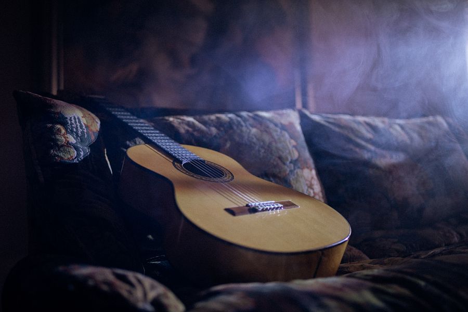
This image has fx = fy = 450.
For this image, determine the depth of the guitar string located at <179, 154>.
1.34 meters.
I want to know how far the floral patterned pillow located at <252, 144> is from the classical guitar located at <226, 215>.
0.59 meters.
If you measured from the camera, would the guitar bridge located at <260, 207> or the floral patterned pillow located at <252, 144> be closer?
The guitar bridge.
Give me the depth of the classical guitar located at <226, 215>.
1.03 meters.
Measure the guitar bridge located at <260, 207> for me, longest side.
0.18 meters.
